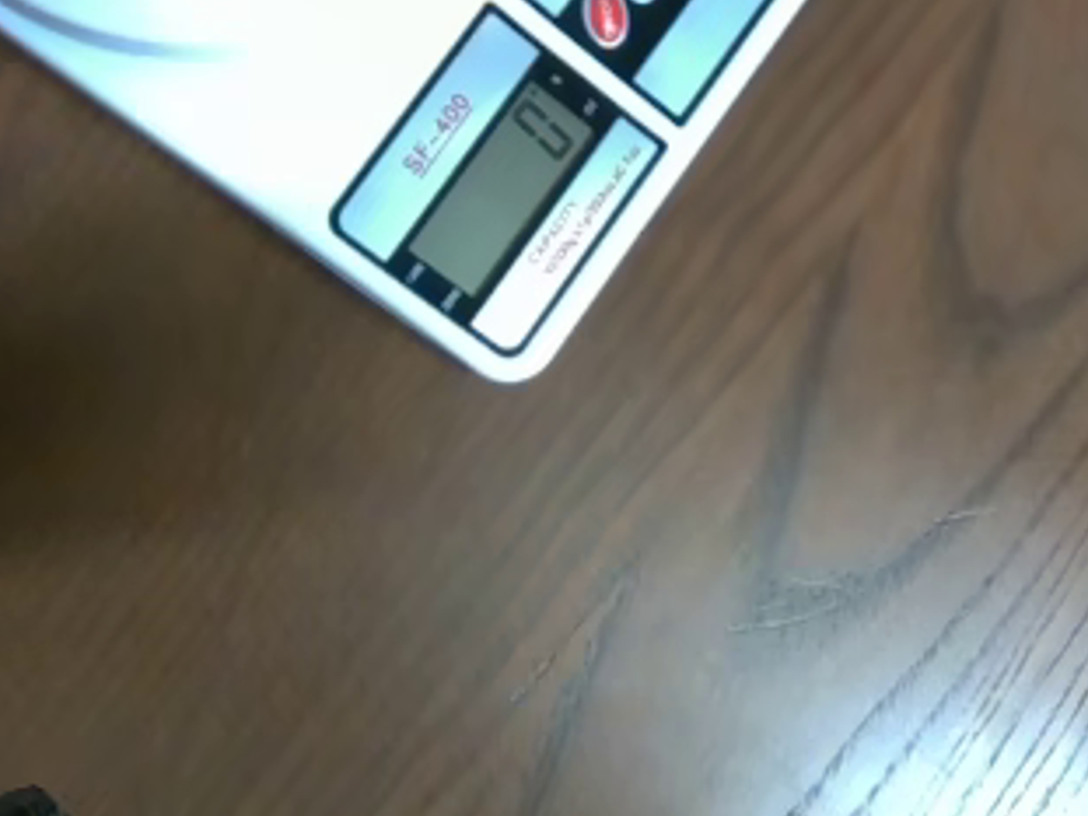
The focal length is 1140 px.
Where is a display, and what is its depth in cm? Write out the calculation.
Position in the image: (533, 148)
Edge pixels: (441, 271), (561, 107)
Apparent size = sqrt((561 - 441)^2 + (271 - 107)^2) = 203 px
Real size: about 5.0 cm
Distance from the camera = focal length * real size / apparent size = 1140 * 5.0 / 203 = 28.1 cm
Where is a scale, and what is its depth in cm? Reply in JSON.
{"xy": [449, 71], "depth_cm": 27.1}
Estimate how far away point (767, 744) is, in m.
0.30
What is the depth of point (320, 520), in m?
0.28
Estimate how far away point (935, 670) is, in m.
0.30
